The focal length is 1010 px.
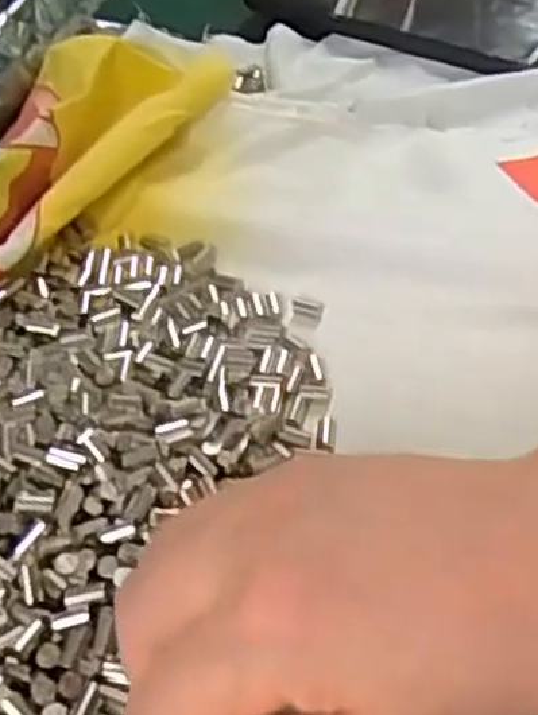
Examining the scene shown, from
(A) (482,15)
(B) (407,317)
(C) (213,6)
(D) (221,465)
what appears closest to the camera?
(D) (221,465)

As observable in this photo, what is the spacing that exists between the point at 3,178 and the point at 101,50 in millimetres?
81

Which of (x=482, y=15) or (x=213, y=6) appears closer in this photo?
(x=482, y=15)

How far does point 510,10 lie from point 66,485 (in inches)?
11.85

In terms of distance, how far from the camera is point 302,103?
428 mm

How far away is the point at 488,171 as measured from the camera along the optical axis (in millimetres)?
400

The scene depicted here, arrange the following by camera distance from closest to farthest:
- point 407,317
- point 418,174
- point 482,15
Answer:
point 407,317, point 418,174, point 482,15

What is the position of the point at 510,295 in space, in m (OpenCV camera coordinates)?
(0.085, -0.022, 0.351)

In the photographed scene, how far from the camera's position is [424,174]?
405mm

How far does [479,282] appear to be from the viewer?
35.8 centimetres

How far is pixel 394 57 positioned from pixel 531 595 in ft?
1.024

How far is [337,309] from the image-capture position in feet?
1.201

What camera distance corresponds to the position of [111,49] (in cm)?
42.3

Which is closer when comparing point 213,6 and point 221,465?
point 221,465

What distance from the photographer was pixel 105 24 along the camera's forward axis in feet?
1.606

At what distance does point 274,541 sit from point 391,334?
0.148 m

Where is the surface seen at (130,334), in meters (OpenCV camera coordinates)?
(-0.048, -0.009, 0.362)

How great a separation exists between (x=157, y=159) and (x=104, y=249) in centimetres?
4.8

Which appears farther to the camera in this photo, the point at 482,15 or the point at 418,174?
the point at 482,15

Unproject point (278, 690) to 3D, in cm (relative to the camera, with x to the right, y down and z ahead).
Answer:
(0.2, 6.8, 22.0)

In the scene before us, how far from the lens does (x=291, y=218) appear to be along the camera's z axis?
0.392m

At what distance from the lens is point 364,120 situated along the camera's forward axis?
42.3cm

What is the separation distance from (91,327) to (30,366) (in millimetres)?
27
